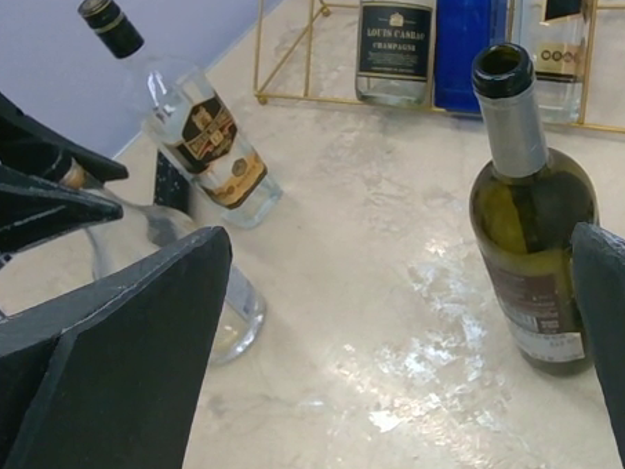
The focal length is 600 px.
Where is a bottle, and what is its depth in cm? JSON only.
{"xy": [534, 197], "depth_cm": 32.2}
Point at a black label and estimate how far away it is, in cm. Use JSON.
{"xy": [392, 24], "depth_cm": 63.1}
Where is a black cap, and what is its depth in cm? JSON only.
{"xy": [100, 10], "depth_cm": 47.7}
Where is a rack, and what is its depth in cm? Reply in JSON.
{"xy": [319, 10], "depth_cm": 89.2}
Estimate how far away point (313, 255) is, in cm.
60.9
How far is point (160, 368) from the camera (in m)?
0.11
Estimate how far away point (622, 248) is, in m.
0.12
